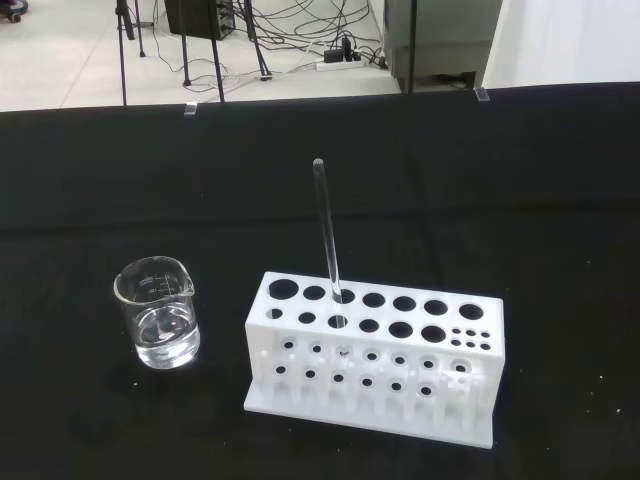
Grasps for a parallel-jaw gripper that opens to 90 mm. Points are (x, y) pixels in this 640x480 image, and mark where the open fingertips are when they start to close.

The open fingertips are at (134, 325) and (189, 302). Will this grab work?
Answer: No

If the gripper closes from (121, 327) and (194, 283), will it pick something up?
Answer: Yes

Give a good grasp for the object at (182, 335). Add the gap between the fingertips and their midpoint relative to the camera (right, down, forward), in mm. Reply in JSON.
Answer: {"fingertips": [[109, 313], [201, 285]], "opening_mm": 90, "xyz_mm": [-163, 57, 601]}

